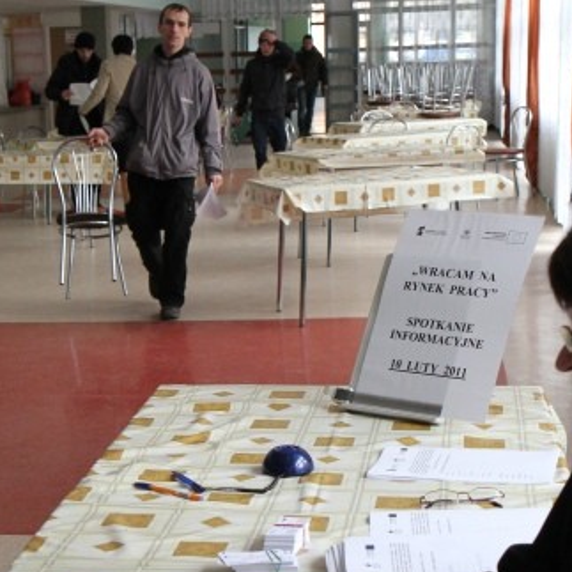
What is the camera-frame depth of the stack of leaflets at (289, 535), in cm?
180.7
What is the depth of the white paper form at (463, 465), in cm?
216.2
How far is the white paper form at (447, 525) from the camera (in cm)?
187.0
